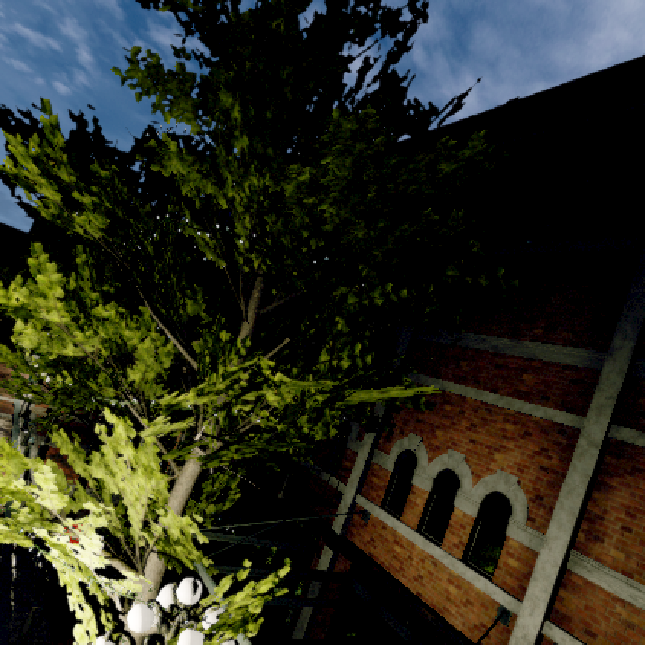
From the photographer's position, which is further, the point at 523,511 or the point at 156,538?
the point at 523,511

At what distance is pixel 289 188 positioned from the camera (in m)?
4.78

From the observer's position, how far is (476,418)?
25.0ft

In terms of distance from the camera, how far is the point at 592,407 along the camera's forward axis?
6089 millimetres

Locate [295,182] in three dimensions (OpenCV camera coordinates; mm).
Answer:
(-244, -1285, 4711)

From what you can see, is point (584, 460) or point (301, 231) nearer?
point (301, 231)

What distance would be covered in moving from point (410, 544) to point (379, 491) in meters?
1.20

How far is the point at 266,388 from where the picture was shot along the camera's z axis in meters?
4.85

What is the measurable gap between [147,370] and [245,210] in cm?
241

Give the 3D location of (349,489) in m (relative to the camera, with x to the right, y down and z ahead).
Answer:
(0.53, 3.25, 9.15)

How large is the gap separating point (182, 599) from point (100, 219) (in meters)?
3.76

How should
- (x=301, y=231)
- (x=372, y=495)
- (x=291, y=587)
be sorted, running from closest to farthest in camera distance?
(x=301, y=231) → (x=372, y=495) → (x=291, y=587)

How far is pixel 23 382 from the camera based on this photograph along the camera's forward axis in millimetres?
10830

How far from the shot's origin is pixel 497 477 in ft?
22.6

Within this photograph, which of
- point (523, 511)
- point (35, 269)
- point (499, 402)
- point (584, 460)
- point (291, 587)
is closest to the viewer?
point (35, 269)

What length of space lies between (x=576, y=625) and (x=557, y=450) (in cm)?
208

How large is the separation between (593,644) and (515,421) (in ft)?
9.38

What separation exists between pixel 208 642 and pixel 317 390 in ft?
8.93

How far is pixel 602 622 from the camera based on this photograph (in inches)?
205

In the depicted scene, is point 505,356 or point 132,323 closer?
point 132,323

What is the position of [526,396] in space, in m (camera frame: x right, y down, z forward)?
(3.00, 1.11, 7.06)

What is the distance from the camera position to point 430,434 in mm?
8253

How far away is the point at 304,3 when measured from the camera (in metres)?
4.57
